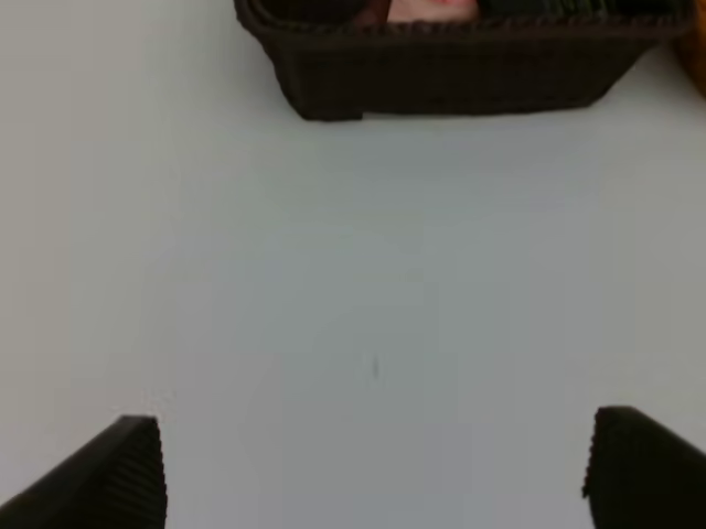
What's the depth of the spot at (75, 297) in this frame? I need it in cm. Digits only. 41.1
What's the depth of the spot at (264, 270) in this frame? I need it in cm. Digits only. 42.9
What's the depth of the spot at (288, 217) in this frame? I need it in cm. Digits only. 45.0
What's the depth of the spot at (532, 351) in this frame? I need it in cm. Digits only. 41.1
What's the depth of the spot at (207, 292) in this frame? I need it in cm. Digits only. 41.9
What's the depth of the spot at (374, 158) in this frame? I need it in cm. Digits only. 48.0
